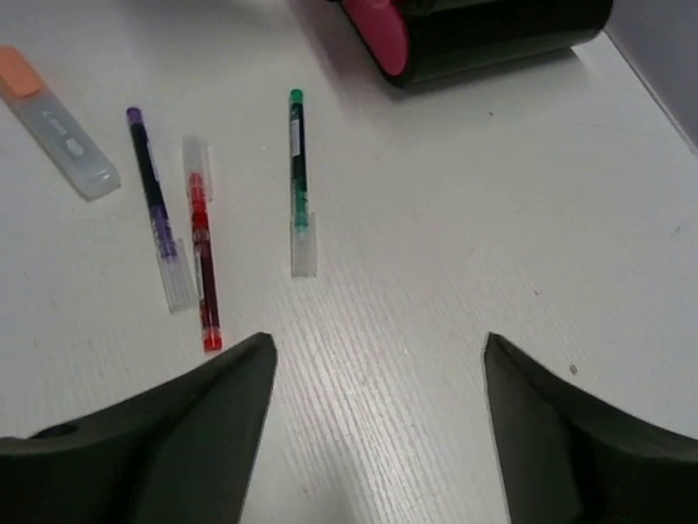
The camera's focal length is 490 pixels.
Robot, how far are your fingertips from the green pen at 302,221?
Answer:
178 mm
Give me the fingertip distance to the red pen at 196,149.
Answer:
234 mm
